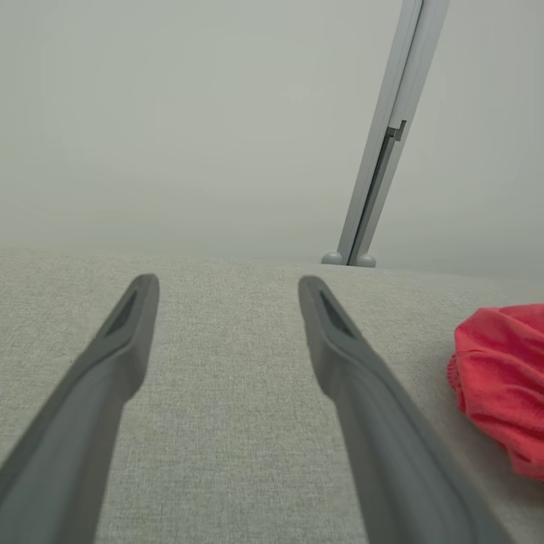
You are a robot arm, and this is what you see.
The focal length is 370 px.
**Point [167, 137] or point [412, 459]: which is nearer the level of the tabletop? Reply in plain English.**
Point [167, 137] is lower.

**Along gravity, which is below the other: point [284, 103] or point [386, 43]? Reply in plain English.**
Point [284, 103] is lower.

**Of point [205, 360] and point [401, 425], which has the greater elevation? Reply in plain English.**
Point [401, 425] is higher.

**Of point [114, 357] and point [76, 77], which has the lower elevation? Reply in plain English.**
Point [114, 357] is lower.

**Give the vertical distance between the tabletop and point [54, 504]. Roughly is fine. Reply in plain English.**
Its height is 138 mm.

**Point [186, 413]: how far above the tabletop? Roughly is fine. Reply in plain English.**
It's 0 mm up.

